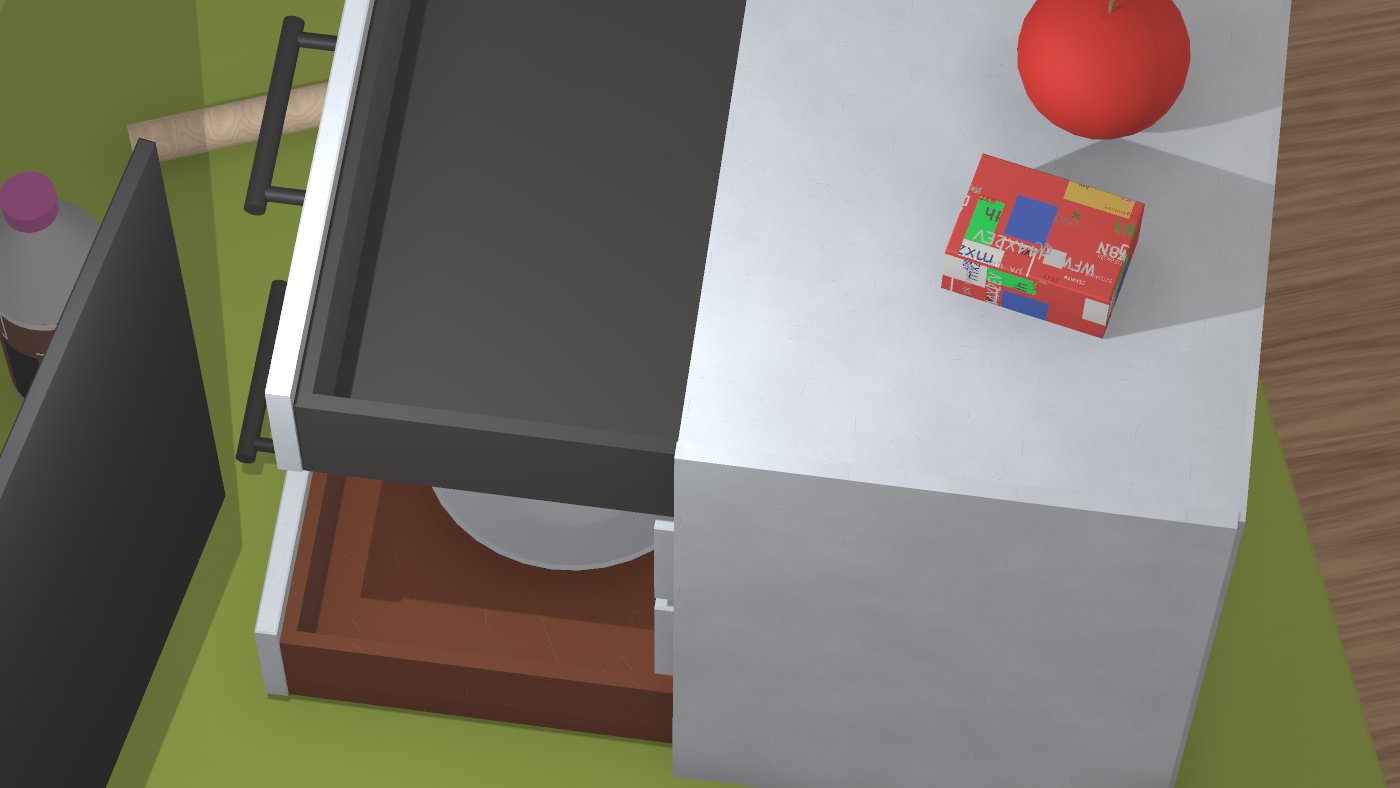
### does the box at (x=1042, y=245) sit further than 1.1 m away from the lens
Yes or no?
Yes.

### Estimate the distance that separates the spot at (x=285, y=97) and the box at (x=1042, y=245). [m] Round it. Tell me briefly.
Roughly 0.4 m in a straight line.

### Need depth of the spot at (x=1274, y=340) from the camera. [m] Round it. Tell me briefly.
3.2 m or so.

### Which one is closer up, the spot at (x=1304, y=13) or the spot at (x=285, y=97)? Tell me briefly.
The spot at (x=285, y=97), it seems.

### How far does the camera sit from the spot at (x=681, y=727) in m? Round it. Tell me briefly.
2.3 m from the camera.

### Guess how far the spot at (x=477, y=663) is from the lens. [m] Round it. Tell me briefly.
Close to 2.3 m.

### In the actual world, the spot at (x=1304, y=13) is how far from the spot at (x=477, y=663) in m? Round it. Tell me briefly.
Close to 1.2 m.

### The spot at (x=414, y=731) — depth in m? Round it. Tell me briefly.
The depth is 2.4 m.

